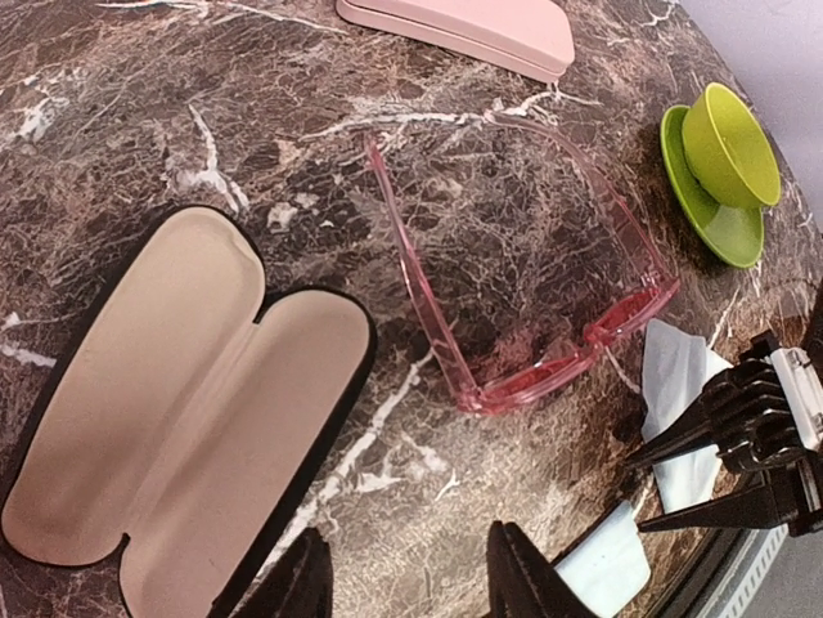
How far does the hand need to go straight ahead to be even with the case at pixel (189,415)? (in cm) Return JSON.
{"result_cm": 6.9}
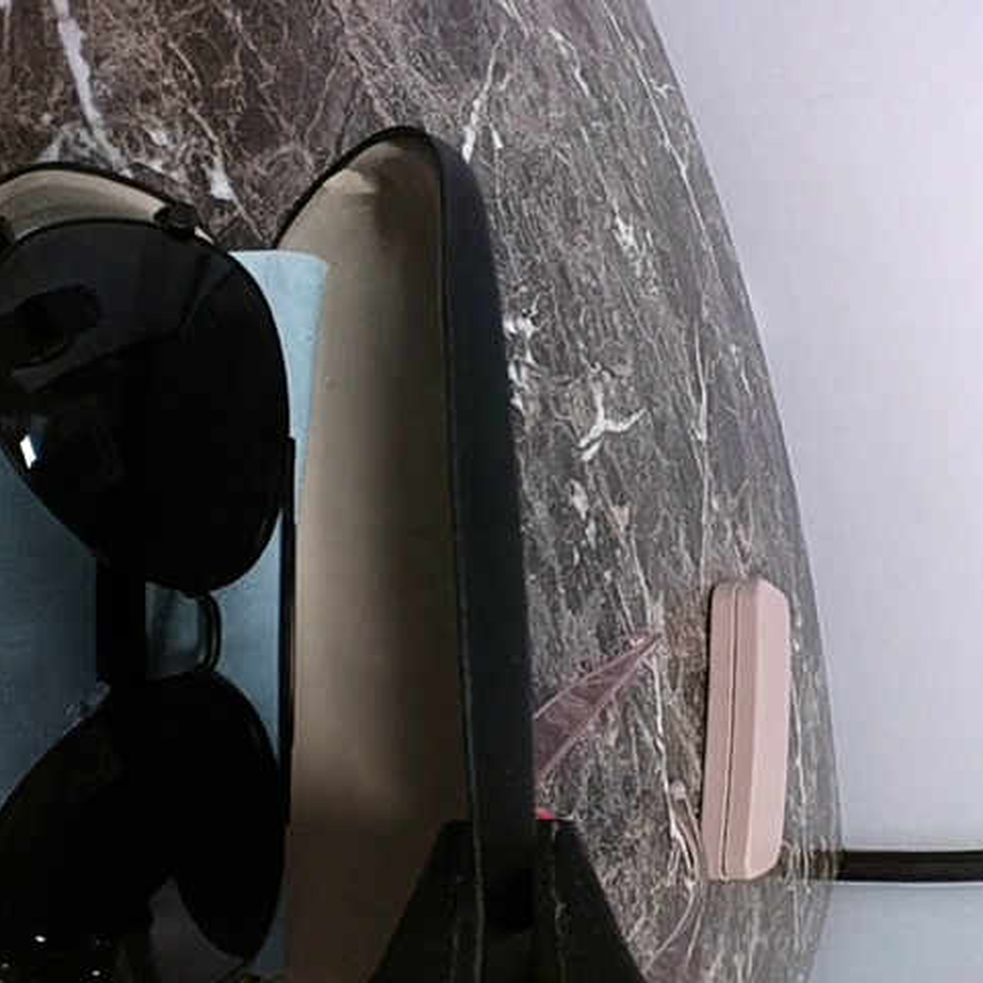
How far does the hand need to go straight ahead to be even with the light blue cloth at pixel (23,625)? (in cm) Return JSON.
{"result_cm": 1.0}
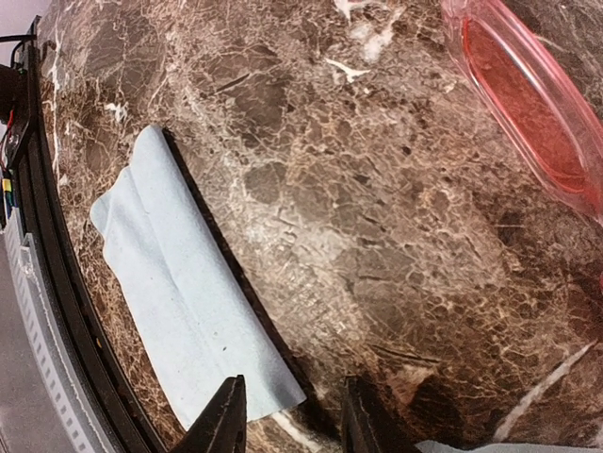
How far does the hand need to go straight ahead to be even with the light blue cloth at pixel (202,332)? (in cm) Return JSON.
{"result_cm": 3.0}
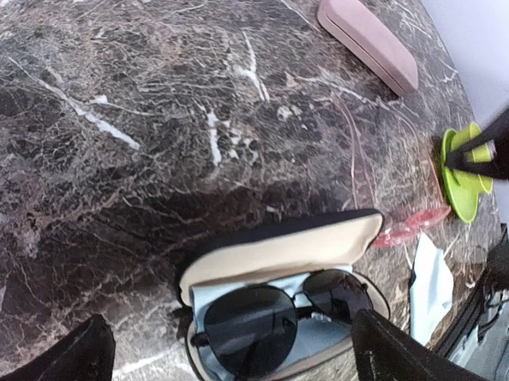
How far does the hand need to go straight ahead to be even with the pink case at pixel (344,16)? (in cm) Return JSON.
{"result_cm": 26.0}
